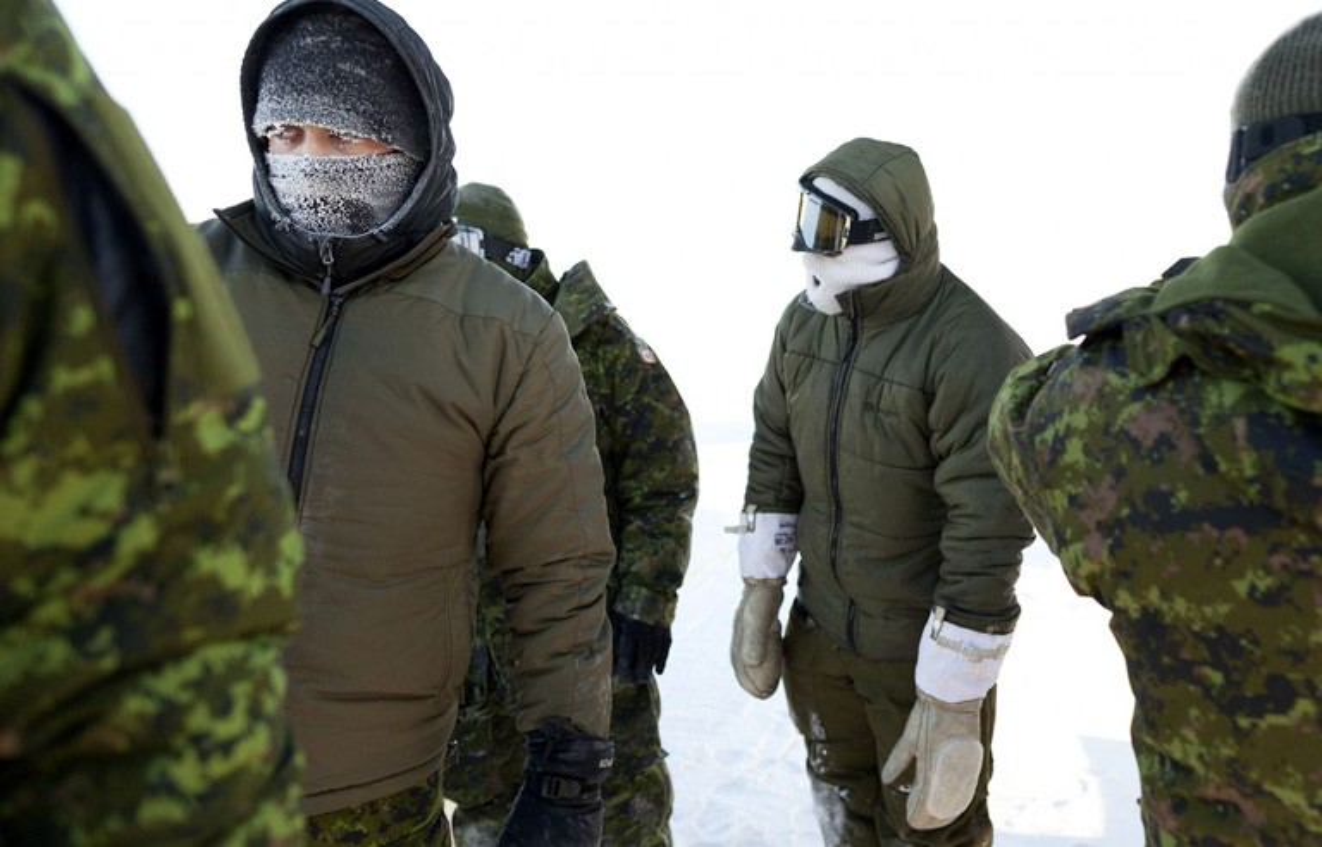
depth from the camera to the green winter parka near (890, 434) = 284 centimetres
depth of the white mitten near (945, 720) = 273 centimetres
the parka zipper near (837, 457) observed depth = 292 centimetres
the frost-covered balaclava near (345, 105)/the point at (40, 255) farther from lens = the frost-covered balaclava near (345, 105)
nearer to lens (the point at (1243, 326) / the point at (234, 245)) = the point at (1243, 326)
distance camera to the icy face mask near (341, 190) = 223 centimetres
